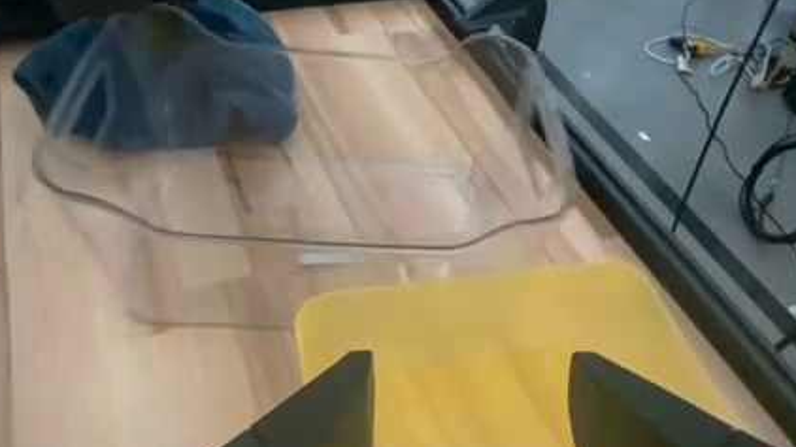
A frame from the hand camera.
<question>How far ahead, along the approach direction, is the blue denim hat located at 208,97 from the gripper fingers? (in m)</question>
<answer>0.353 m</answer>
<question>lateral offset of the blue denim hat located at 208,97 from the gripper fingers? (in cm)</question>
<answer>left: 16.2 cm</answer>
